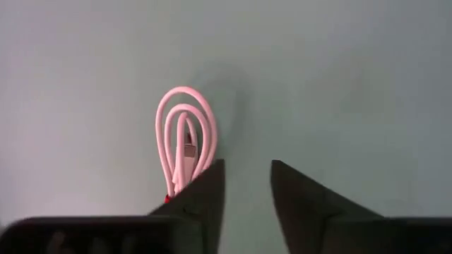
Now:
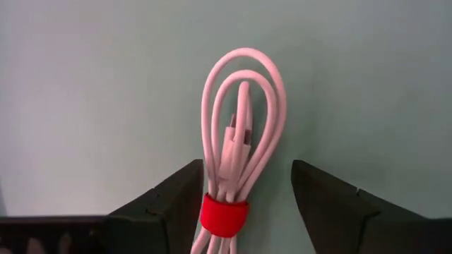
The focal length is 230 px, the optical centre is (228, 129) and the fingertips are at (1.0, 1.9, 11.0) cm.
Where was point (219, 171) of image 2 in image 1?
[173, 179]
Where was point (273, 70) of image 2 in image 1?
[204, 103]
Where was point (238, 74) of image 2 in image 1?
[178, 107]
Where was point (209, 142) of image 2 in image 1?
[164, 158]
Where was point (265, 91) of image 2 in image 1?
[199, 119]
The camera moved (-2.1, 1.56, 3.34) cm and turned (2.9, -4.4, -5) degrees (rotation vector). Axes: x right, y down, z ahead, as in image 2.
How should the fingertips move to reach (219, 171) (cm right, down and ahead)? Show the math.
Same point in image 1: (173, 179)
Lens distortion: small
Corrected for the turn = (173, 179) rotated by (-2.9, 4.4, 5) degrees = (186, 186)
Shift in x = 186 - 219 = -33 px
Pixels from centre = 186 - 228 = -42 px
Depth = (focal length * move right - pixels from centre * move ahead) / shift = (230 * (-2.1) - (-42) * 3.34) / (-33) = (-483 - (-140.28)) / (-33) = -342.72 / (-33) = 10.4 cm
Right of the camera = (x - centre x) * depth / focal length = (219 - 228) * 10.4 / 230 = -0.4 cm
Down from the camera = (y - centre y) * depth / focal length = (171 - 129) * 10.4 / 230 = 1.9 cm
Offset = (right, down, depth) - fingertips = (-0.4, 1.9, 10.4) - (1.0, 1.9, 11.0) = (-1.4, 0.0, -0.6) cm
Would the fingertips close on that exact spot? yes
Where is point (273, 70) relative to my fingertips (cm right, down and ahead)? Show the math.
Same point in image 1: (204, 103)
Lens distortion: small
Corrected for the turn = (204, 103) rotated by (-2.9, 4.4, 5) degrees = (224, 114)
Shift in x = 224 - 273 = -49 px
Pixels from centre = 224 - 228 = -4 px
Depth = (focal length * move right - pixels from centre * move ahead) / shift = (230 * (-2.1) - (-4) * 3.34) / (-49) = (-483 - (-13.36)) / (-49) = -469.64 / (-49) = 9.6 cm
Right of the camera = (x - centre x) * depth / focal length = (273 - 228) * 9.6 / 230 = 1.9 cm
Down from the camera = (y - centre y) * depth / focal length = (70 - 129) * 9.6 / 230 = -2.5 cm
Offset = (right, down, depth) - fingertips = (1.9, -2.5, 9.6) - (1.0, 1.9, 11.0) = (0.9, -4.4, -1.4) cm
Would the fingertips close on that exact spot? no
